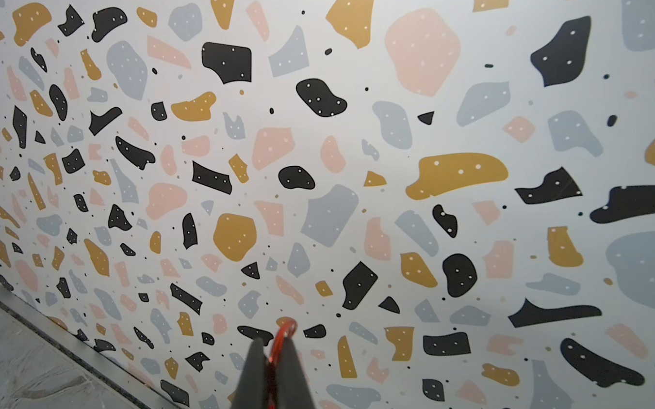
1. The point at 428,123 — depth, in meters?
0.291 m
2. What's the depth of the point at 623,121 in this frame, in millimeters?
265 mm
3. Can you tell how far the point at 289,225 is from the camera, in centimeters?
36.0 cm
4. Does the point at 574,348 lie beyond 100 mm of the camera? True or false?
true
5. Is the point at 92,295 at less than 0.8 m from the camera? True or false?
true
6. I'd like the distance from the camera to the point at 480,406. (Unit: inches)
15.3 in
